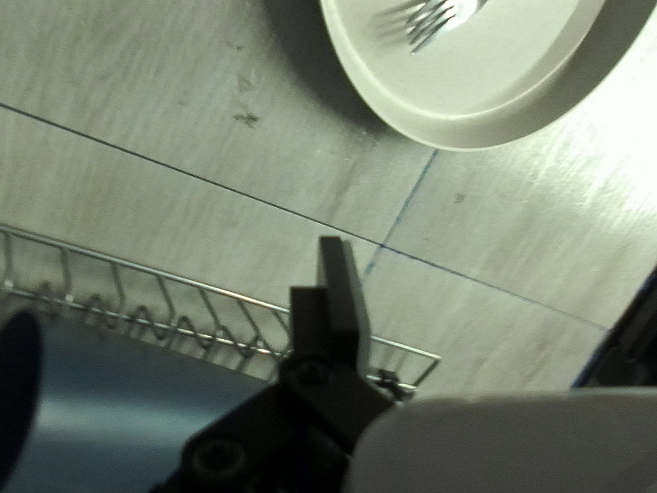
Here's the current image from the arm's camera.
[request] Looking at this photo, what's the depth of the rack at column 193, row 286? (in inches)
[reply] It's about 13.6 inches away.
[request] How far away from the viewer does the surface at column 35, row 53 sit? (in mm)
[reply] 259 millimetres or so.
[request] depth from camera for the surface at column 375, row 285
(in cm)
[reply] About 41.4 centimetres from the camera.
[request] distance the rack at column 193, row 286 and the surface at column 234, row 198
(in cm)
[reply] Roughly 5.8 centimetres.
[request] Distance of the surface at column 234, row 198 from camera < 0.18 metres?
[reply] No
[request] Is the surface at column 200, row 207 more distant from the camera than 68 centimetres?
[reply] No
